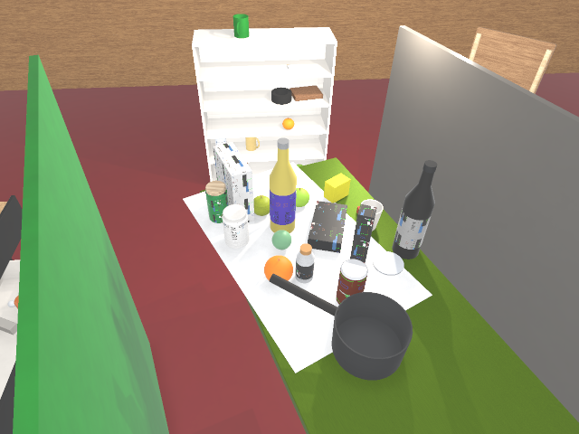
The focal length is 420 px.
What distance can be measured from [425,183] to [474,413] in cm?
51.8

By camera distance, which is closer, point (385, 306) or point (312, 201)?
point (385, 306)

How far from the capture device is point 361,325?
101.3 centimetres

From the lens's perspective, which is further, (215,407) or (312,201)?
(215,407)

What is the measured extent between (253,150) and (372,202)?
4.833ft

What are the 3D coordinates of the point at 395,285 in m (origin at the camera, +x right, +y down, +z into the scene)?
(0.283, 0.182, 1.111)

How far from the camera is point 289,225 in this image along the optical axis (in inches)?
48.24

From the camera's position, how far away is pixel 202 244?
2249 mm

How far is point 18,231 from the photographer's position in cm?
142.1

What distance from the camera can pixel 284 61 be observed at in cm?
234.4

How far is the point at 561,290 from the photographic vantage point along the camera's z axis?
3.378 ft

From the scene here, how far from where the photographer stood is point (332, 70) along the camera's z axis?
220.1cm

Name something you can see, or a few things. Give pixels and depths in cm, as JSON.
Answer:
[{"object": "jar", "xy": [216, 200], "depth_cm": 120.7}, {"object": "coaster", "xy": [388, 263], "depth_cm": 116.2}, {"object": "box", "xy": [327, 226], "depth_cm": 121.8}, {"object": "block", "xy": [336, 188], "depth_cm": 132.2}]

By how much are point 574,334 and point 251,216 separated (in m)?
0.902

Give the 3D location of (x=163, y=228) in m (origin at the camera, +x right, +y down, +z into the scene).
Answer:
(-0.706, 0.063, 2.337)

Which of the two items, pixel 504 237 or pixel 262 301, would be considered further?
pixel 504 237

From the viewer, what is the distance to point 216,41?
2.076m

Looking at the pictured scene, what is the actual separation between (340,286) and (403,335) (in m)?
0.181
